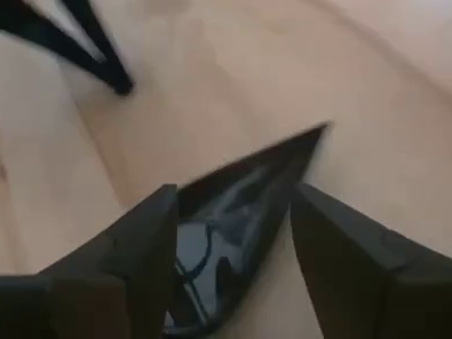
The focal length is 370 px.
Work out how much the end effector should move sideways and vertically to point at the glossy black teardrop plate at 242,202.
right: 0.5 centimetres / down: 1.8 centimetres

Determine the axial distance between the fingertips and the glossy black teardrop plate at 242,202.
2.7 centimetres

